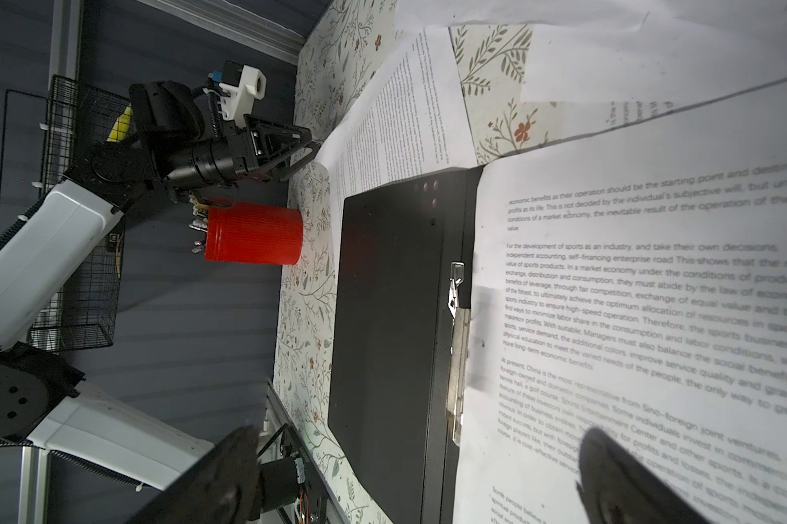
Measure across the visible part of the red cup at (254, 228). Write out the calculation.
True span: about 10.1 cm
Endpoints: (252, 263), (257, 204)
Apparent span = sqrt((257 - 252)^2 + (263 - 204)^2) = 59 px
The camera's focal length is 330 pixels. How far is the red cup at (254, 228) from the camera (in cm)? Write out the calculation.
Depth = focal length * true span / apparent span = 330 * 10.1 / 59 = 56.5 cm
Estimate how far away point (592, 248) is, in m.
0.177
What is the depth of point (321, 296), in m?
0.527
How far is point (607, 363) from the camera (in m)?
0.168
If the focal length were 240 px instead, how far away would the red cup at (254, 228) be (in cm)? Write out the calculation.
Depth = focal length * true span / apparent span = 240 * 10.1 / 59 = 41.1 cm
